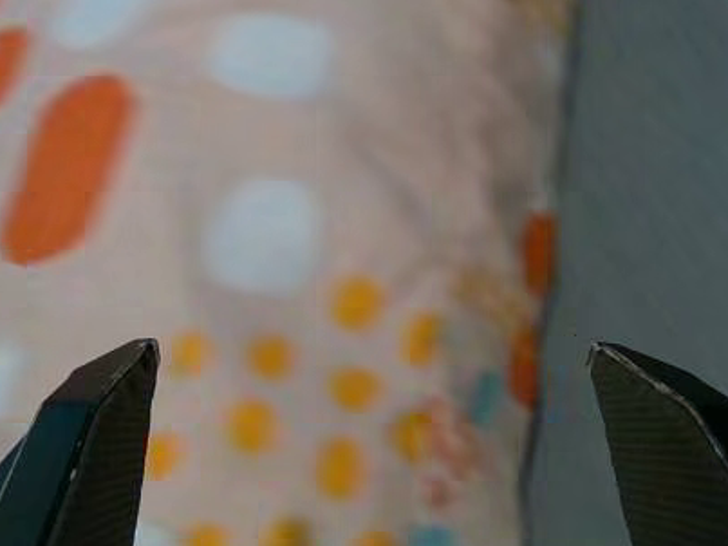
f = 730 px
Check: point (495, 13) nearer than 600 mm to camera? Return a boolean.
true
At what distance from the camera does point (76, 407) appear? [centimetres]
It's roughly 8.5 cm from the lens.
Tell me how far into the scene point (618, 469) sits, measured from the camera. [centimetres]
11.1 cm.
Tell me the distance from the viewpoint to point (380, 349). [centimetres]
Roughly 21.7 cm.
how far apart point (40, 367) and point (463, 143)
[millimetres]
About 163 mm apart.
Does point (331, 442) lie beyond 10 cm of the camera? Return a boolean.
true
